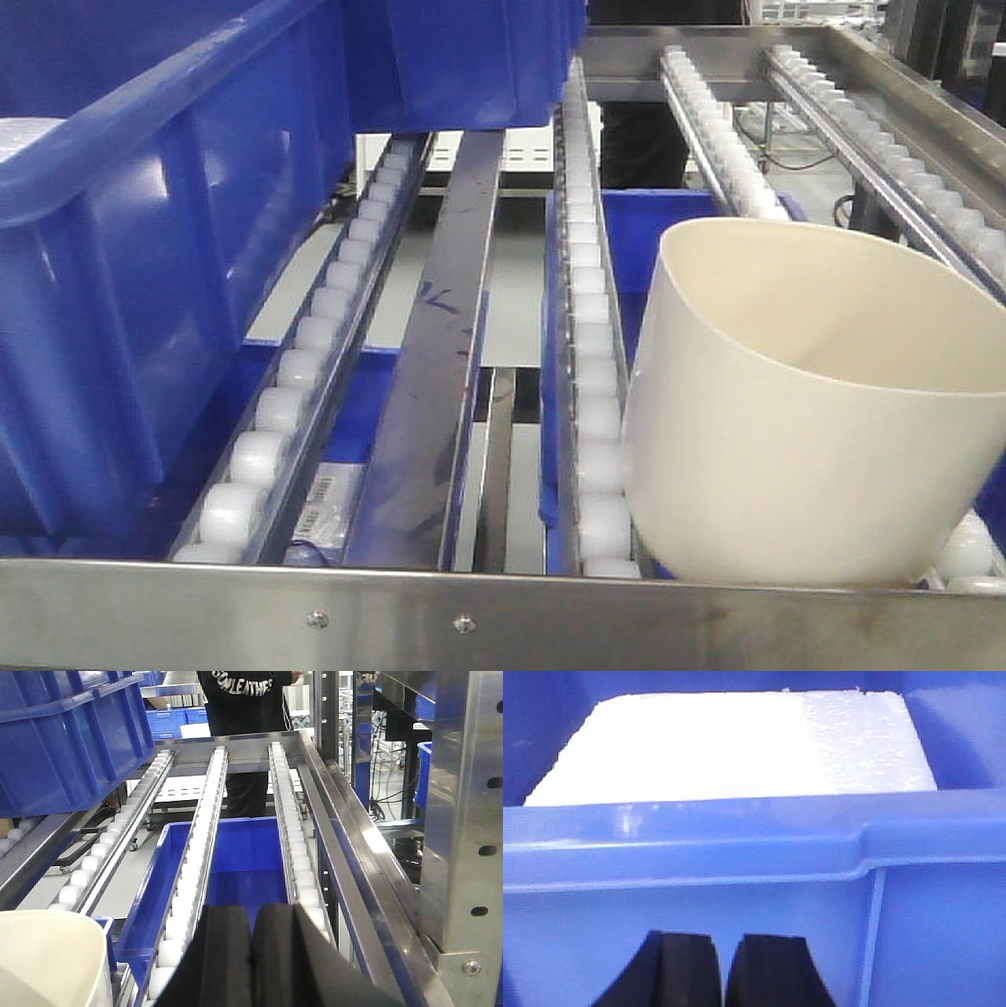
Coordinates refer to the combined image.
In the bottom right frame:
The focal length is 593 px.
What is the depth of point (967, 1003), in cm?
22.9
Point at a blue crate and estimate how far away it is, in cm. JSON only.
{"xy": [699, 859], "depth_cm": 16.2}
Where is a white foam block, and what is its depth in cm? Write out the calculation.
Pixel: (734, 745)
Opposite edges: (561, 751), (917, 737)
Apparent span = √((917 - 561)² + (751 - 737)²) = 356 px
Actual span ≈ 26.3 cm
Distance from the camera = focal length × actual span / apparent span = 593 × 26.3 / 356 = 43.8 cm
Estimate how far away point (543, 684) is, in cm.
50.5
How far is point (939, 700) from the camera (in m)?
0.368
